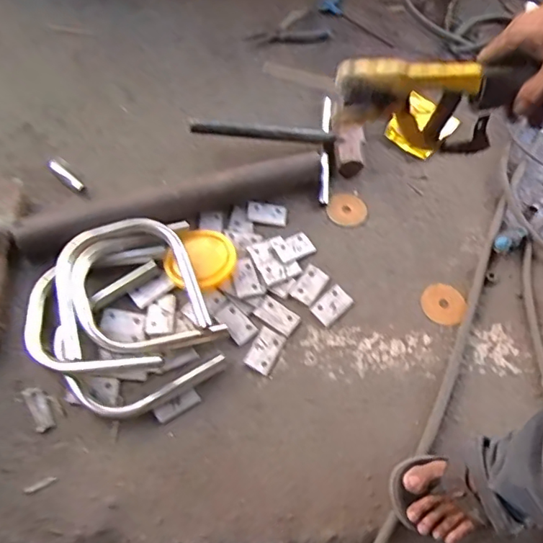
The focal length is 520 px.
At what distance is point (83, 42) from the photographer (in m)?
1.137

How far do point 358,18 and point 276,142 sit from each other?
1.637 ft

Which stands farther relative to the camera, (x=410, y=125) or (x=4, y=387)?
(x=4, y=387)

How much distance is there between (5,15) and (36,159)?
467 millimetres

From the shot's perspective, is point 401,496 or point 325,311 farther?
point 325,311

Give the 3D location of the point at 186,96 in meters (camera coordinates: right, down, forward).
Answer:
(-0.171, -0.353, 1.053)

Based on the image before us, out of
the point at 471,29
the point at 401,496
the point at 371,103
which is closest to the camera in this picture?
the point at 371,103

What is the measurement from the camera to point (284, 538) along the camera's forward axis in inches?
28.29

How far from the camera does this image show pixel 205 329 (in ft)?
2.637

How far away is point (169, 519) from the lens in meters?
0.718

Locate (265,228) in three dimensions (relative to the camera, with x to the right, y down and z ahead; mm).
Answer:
(-11, -76, 929)

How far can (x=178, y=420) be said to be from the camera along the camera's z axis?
769 millimetres

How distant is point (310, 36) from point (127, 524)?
1049mm

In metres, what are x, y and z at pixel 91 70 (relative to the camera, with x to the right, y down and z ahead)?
(-0.380, -0.424, 1.098)

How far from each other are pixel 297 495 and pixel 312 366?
0.190 metres

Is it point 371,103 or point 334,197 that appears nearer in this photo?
point 371,103

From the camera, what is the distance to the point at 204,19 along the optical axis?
1.202m

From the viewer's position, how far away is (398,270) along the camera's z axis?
0.918 metres

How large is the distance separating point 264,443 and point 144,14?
979 mm

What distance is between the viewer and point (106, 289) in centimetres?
82.0

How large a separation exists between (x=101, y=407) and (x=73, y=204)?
0.349m

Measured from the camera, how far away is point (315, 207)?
0.961 metres

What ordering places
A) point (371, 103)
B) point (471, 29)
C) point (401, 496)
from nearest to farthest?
point (371, 103) → point (401, 496) → point (471, 29)
